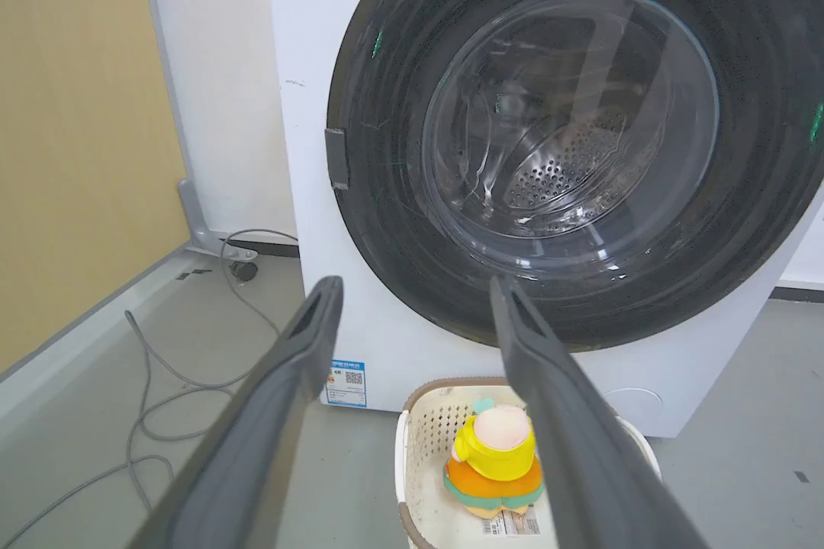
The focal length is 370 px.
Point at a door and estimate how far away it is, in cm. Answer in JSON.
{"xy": [587, 153], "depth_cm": 44.0}
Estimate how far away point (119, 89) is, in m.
0.764
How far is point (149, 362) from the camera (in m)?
0.759
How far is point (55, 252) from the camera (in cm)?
68.1
